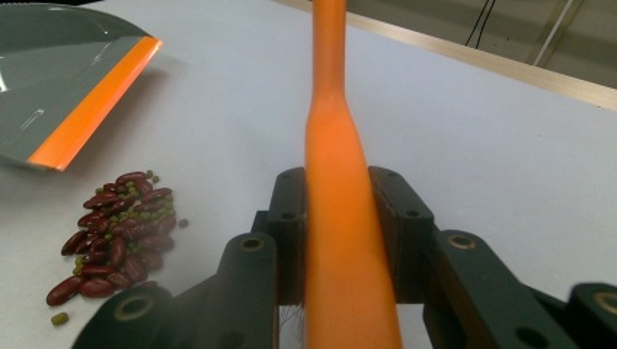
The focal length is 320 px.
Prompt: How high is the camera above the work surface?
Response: Approx. 5.7 inches.

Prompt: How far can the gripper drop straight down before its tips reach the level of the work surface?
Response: Approx. 2.4 inches.

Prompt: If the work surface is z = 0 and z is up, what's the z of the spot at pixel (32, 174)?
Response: Approx. 0.0 inches.

